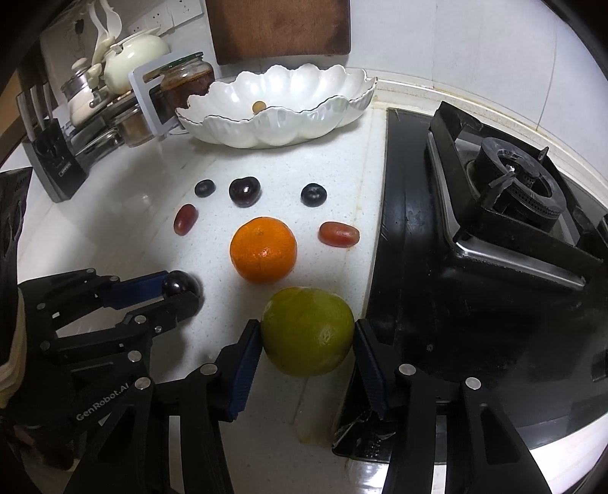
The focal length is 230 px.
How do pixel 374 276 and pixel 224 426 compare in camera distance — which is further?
pixel 374 276

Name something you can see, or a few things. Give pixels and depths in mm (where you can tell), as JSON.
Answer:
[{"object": "knife block", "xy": [49, 160]}, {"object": "teapot", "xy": [133, 61]}, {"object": "black gas stove", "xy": [494, 212], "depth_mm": 117}, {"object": "green citrus", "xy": [307, 330], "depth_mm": 99}]

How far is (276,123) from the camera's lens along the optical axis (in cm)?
19.6

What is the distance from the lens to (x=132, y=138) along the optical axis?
1.167ft

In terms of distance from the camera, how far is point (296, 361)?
3.89 inches

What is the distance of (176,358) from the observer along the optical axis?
0.445 feet

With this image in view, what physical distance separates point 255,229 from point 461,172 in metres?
0.160

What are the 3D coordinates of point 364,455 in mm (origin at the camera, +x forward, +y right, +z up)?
(90, 31, -103)

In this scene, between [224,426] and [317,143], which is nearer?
[224,426]

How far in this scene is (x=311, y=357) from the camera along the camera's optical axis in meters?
0.097

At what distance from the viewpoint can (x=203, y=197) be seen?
0.223m

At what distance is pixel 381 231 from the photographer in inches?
6.88

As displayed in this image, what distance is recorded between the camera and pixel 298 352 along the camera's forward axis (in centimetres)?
9.8

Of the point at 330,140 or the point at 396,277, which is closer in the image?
the point at 396,277

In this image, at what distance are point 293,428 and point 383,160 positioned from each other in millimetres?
259

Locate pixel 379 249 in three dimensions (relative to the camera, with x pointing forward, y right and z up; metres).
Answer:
(0.165, 0.053, 0.009)

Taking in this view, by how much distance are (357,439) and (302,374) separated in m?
0.050

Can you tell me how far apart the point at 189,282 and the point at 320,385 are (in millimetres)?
109
